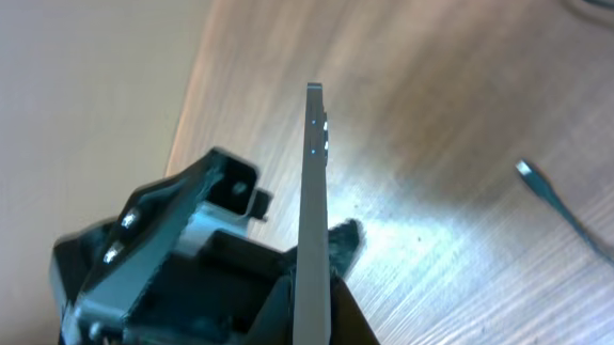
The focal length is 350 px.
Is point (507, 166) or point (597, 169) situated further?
point (507, 166)

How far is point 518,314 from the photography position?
0.310 m

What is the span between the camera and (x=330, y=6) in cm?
38.2

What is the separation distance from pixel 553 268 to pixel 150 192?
1.030 feet

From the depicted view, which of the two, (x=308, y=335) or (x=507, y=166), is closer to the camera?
(x=308, y=335)

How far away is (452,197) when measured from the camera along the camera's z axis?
33.0 cm

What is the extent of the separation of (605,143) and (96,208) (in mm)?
721

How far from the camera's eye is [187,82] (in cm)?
58.1

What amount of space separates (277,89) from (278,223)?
18.8 cm

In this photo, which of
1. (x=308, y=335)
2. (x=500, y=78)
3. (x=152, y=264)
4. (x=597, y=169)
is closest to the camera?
(x=308, y=335)

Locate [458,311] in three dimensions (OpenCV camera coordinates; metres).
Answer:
(0.152, 0.139, 0.346)

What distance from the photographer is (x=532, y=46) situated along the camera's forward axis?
0.267 m

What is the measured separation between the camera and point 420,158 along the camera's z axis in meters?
0.345

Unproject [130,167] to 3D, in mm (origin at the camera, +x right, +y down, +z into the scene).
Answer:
(-315, -10, 623)

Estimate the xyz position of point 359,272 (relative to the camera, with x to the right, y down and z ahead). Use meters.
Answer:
(0.063, 0.121, 0.419)

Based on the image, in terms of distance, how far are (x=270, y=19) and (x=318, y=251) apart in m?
0.421

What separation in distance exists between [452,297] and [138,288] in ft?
0.997

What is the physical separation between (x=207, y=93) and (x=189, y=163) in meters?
0.143

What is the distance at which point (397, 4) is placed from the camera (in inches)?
13.07

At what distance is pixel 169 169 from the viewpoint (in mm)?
680

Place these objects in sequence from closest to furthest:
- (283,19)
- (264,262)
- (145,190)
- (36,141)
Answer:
(145,190), (264,262), (283,19), (36,141)

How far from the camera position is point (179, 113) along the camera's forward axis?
2.017 ft

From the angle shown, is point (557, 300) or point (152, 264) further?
point (557, 300)
